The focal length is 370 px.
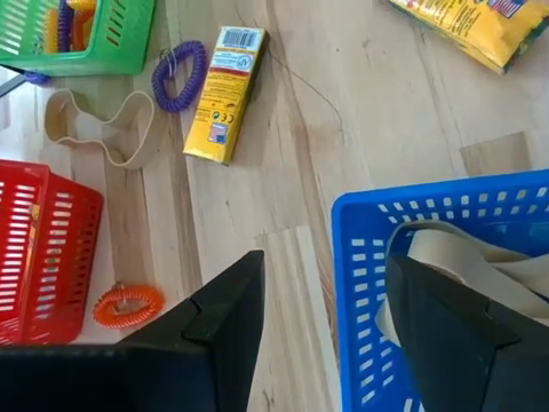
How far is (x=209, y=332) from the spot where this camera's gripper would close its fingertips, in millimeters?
54

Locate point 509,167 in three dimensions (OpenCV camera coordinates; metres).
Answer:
(0.120, -0.020, 0.184)

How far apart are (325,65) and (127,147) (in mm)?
179

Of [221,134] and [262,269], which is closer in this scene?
[262,269]

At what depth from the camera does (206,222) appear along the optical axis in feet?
0.883

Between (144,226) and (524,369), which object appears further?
(144,226)

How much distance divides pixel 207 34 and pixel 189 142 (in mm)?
91

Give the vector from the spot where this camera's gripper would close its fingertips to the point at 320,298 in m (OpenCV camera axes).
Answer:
(0.014, 0.036, 0.114)

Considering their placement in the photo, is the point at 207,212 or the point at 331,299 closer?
the point at 331,299

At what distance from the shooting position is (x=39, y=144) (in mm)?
375

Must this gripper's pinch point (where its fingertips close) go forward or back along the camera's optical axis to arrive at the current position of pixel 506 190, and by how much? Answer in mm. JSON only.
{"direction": "forward", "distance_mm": 31}

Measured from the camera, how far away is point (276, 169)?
0.247 metres

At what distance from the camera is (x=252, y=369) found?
89 mm

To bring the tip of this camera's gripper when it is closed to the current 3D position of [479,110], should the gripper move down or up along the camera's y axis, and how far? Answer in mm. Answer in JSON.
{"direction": "up", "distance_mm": 71}

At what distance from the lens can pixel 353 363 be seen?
0.518 ft

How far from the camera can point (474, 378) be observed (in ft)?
0.202

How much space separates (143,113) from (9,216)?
0.528 feet

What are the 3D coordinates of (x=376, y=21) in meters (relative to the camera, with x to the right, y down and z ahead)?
(0.063, -0.114, 0.225)

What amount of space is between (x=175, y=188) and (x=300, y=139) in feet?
0.350

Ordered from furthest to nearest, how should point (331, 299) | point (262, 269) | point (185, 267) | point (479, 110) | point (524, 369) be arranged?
point (185, 267), point (331, 299), point (479, 110), point (262, 269), point (524, 369)

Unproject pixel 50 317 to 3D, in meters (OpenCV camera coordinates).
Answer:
(-0.170, 0.085, 0.286)

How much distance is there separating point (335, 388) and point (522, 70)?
202 millimetres

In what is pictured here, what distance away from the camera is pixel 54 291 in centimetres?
28.6

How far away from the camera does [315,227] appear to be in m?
0.230

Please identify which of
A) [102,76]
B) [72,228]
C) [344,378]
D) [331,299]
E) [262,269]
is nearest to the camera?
[262,269]

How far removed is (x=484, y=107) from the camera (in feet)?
0.630

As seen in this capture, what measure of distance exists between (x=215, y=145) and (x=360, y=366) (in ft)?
0.538
